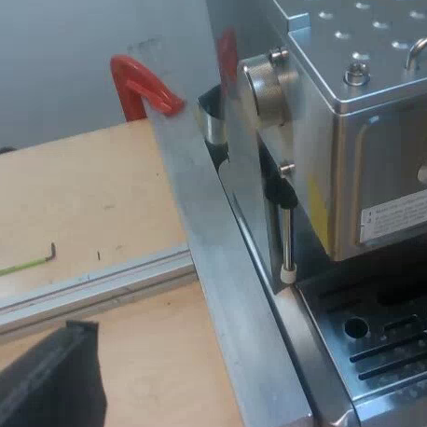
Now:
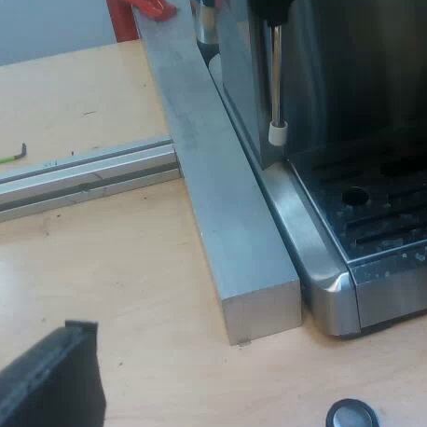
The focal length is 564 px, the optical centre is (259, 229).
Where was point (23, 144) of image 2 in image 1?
[52, 244]
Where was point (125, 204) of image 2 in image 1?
[151, 310]
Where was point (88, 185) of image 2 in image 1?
[118, 295]
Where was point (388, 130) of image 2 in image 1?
[382, 255]
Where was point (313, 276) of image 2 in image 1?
[323, 410]
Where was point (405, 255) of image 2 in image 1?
[400, 392]
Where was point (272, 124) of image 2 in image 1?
[284, 267]
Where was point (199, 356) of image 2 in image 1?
out of view
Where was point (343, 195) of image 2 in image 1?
[345, 326]
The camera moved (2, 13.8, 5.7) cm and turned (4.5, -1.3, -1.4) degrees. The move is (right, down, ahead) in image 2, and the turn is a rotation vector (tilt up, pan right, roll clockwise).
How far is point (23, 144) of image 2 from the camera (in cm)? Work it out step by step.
In image 1: (52, 244)
Lens distortion: small
Corrected for the turn = (52, 244) rotated by (-4.5, 1.3, 1.4) degrees = (65, 283)
Parallax in y = 283 - 144 = 139 px
Pixels from centre = 283 - 229 = 54 px
Depth = (focal length * move down - pixels from centre * move ahead) / parallax = (564 * 13.8 - 54 * 5.7) / 139 = (7783.2 - 307.8) / 139 = 7475.4 / 139 = 53.8 cm
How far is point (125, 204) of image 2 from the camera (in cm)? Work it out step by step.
In image 1: (151, 310)
Lens distortion: small
Corrected for the turn = (151, 310) rotated by (-4.5, 1.3, 1.4) degrees = (160, 353)
Parallax in y = 353 - 204 = 149 px
Pixels from centre = 353 - 229 = 124 px
Depth = (focal length * move down - pixels from centre * move ahead) / parallax = (564 * 13.8 - 124 * 5.7) / 149 = (7783.2 - 706.8) / 149 = 7076.4 / 149 = 47.5 cm
